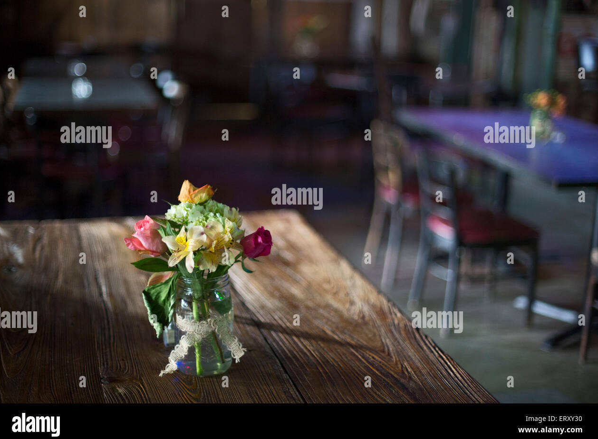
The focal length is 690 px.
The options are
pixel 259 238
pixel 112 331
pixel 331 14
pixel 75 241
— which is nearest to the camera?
pixel 259 238

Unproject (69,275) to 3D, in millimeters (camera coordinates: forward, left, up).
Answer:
(1857, 619, -151)

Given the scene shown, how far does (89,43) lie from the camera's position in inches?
276

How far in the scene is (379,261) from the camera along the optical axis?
4064mm

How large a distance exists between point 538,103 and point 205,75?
15.3 feet

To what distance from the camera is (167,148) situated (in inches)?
172

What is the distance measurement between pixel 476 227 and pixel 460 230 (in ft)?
0.28

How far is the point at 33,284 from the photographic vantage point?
70.7 inches

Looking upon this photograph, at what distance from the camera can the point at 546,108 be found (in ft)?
11.3

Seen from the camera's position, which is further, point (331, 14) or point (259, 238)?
point (331, 14)

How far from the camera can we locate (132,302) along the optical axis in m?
1.69

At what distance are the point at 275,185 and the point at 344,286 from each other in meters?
3.86

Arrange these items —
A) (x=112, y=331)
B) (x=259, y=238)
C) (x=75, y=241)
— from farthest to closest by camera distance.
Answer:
(x=75, y=241) > (x=112, y=331) > (x=259, y=238)

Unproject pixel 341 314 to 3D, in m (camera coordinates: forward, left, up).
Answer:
(1.67, -0.10, -0.23)

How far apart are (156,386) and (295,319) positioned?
1.40 feet

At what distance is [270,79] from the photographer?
7.24 m

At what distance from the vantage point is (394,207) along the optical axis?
368 centimetres

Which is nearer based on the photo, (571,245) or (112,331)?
(112,331)

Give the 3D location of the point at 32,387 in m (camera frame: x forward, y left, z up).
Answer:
(1.31, 0.51, -0.32)

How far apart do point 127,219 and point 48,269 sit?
0.50 m

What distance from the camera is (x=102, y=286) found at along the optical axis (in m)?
1.78

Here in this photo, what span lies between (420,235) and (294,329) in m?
3.03

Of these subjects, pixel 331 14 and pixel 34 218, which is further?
pixel 331 14
